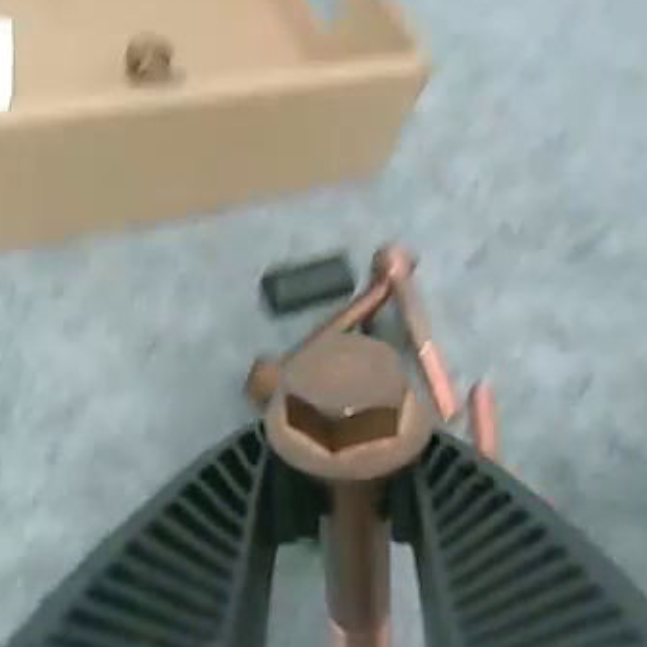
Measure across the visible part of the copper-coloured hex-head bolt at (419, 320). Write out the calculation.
True span: about 7.0 cm
Endpoints: (385, 247), (458, 403)
Apparent span = sqrt((458 - 385)^2 + (403 - 247)^2) = 172 px
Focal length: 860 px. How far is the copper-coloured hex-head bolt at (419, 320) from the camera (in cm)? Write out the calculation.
Depth = focal length * true span / apparent span = 860 * 7.0 / 172 = 35.0 cm
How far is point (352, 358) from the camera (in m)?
0.12
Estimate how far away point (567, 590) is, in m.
0.09
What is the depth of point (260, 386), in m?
0.30
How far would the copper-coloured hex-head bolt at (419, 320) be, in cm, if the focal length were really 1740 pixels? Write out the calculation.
Depth = focal length * true span / apparent span = 1740 * 7.0 / 172 = 70.8 cm
